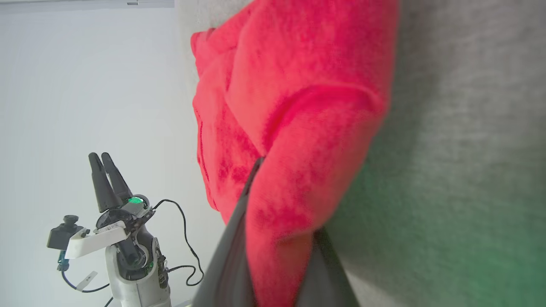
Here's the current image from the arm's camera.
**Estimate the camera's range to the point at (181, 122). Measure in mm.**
approx. 758 millimetres

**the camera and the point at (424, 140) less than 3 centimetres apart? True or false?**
false

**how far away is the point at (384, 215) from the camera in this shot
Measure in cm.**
approx. 8.8 centimetres

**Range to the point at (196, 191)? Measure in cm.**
approx. 81.2 centimetres

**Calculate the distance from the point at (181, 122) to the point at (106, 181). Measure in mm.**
approx. 509 millimetres

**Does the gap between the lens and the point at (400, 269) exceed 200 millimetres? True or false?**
false

